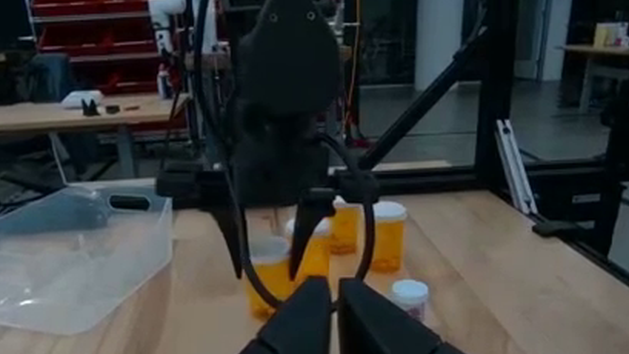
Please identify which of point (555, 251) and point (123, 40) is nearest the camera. Point (555, 251).
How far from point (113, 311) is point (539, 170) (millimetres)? About 657 mm.
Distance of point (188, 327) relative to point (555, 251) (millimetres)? About 413 mm.
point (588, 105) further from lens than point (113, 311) Yes.
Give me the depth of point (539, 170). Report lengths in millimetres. About 799 mm.
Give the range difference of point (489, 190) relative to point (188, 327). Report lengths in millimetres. About 354 mm.
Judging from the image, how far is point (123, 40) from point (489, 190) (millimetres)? About 4793 mm.
